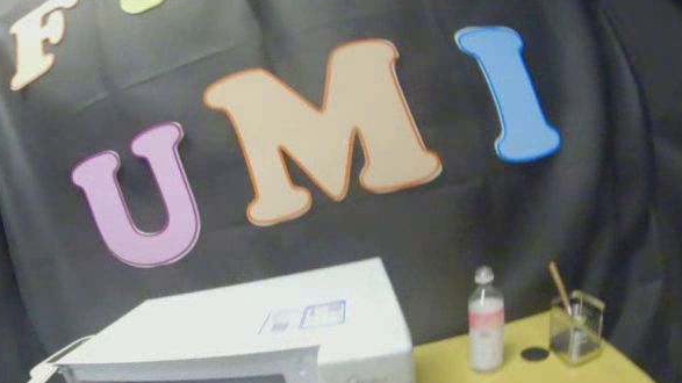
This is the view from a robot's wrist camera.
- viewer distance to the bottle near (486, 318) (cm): 52
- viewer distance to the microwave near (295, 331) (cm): 33
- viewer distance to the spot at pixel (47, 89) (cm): 65
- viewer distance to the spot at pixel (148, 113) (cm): 65
